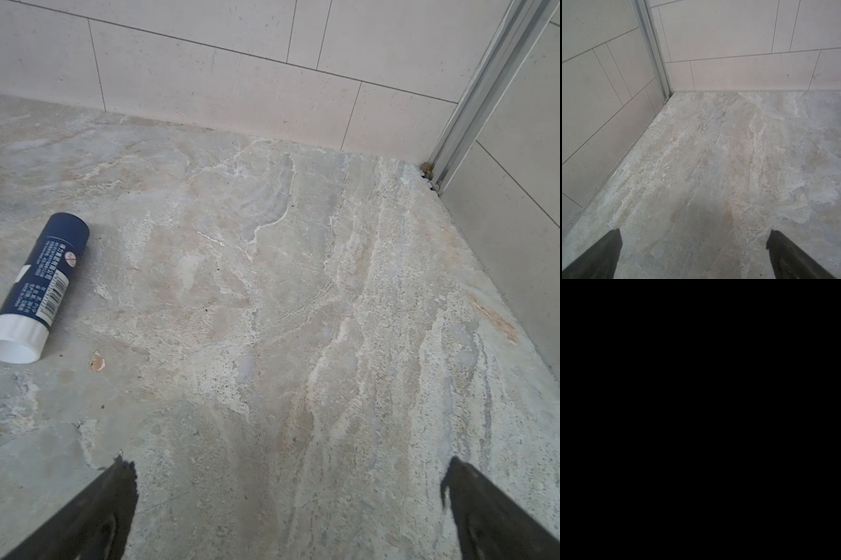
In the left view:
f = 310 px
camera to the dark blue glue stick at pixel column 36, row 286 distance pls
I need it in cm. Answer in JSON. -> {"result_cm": 18.2}
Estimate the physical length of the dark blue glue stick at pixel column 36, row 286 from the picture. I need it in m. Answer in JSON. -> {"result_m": 0.099}
